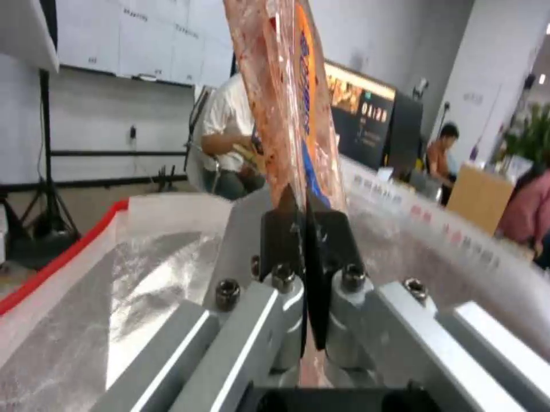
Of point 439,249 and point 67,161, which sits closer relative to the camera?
point 439,249

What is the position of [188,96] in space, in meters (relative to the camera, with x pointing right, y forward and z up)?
(-0.910, 2.870, 0.854)

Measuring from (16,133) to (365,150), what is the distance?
7.984ft

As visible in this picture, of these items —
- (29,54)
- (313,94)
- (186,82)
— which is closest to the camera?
(313,94)

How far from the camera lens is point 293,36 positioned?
13.9 centimetres

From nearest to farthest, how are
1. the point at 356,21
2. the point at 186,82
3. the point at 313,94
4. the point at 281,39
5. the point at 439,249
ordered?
the point at 281,39
the point at 313,94
the point at 439,249
the point at 186,82
the point at 356,21

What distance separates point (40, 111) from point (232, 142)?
156.4 centimetres

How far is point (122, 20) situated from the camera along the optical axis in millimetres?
2159

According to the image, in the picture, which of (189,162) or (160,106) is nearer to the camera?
(189,162)

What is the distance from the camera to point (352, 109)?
128.0 centimetres

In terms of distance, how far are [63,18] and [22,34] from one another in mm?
1072

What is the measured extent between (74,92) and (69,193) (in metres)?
0.658

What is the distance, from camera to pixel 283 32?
128 millimetres

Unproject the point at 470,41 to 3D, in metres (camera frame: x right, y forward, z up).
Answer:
(3.233, 4.552, 2.044)

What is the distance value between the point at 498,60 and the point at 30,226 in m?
5.899

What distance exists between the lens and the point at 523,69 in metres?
4.053

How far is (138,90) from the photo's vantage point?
99.24 inches

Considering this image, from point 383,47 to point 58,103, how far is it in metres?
4.364

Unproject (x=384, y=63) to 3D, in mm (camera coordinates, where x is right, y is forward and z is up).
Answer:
(1817, 4622, 1793)

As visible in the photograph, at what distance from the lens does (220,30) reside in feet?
9.087

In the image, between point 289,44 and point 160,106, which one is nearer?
point 289,44

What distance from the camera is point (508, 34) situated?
4154 mm

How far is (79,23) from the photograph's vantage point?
6.461 ft
